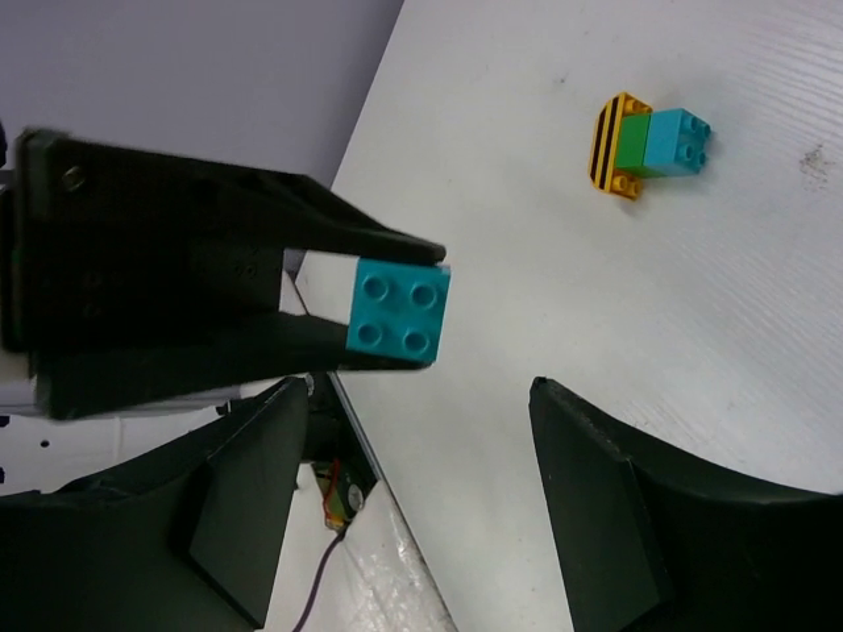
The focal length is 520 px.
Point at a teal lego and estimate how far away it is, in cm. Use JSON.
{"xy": [397, 319], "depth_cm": 17.2}
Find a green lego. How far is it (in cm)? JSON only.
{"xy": [634, 125], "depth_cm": 31.5}
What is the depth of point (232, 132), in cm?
64.0
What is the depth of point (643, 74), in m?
0.346
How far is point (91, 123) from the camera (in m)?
0.570
